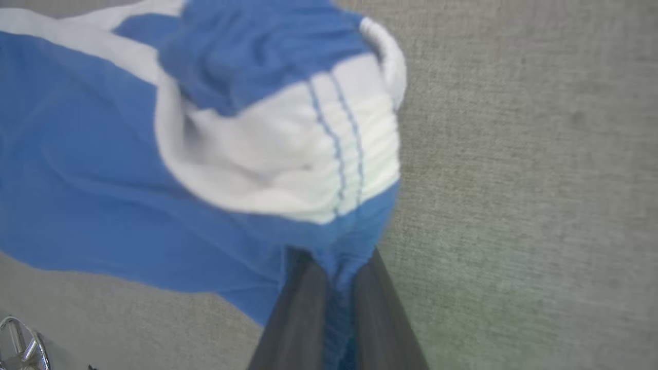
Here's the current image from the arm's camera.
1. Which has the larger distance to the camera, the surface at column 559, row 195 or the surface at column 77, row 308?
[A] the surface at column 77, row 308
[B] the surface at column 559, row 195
[A]
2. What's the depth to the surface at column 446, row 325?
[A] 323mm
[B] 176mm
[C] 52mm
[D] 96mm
[D]
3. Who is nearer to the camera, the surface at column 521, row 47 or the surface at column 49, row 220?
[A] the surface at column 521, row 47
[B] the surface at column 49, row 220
[A]
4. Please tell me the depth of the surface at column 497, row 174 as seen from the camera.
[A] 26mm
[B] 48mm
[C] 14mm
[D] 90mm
[D]
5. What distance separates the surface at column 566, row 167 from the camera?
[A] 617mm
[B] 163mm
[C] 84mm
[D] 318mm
[C]
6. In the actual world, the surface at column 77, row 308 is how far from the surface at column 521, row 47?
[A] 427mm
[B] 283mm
[B]
